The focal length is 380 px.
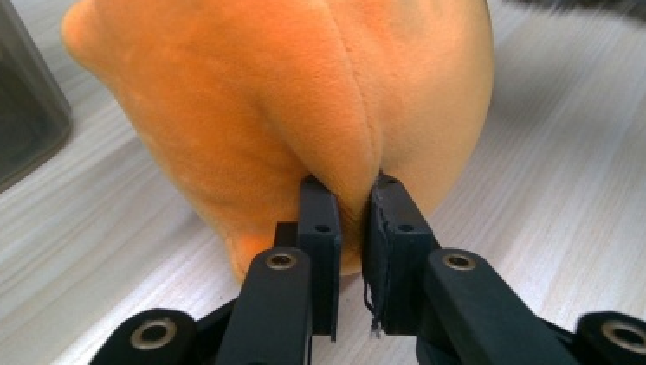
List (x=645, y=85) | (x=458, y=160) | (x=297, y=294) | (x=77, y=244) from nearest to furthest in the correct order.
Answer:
(x=297, y=294) < (x=458, y=160) < (x=77, y=244) < (x=645, y=85)

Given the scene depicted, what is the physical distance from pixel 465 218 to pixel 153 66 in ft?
0.441

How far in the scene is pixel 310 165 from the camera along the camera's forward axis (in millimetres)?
90

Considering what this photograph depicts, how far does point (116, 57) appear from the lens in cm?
9.4

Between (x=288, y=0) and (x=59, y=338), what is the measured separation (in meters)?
0.142

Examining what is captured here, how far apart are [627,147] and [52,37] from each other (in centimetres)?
35.1

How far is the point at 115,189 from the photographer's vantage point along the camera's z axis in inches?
6.84

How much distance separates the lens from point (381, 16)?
4.04 inches

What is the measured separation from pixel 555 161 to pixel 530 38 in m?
0.108

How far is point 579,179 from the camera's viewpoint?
177 millimetres

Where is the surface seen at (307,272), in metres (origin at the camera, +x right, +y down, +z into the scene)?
(-0.003, 0.016, 0.068)

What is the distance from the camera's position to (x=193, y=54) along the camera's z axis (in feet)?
0.274

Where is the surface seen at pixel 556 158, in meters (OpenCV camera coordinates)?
(0.114, -0.012, 0.185)

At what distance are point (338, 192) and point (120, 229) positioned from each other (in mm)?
117

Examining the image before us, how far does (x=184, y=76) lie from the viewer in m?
0.087

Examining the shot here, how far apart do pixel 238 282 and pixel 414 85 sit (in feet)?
0.320

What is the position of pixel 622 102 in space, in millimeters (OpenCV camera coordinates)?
(165, -44, 209)

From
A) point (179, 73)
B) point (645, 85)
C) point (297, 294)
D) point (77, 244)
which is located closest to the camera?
point (297, 294)

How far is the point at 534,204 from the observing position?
16.9cm

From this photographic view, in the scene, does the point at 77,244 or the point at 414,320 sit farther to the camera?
the point at 77,244

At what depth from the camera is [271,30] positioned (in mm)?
76

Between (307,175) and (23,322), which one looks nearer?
(307,175)

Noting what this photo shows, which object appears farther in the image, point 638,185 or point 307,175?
point 638,185
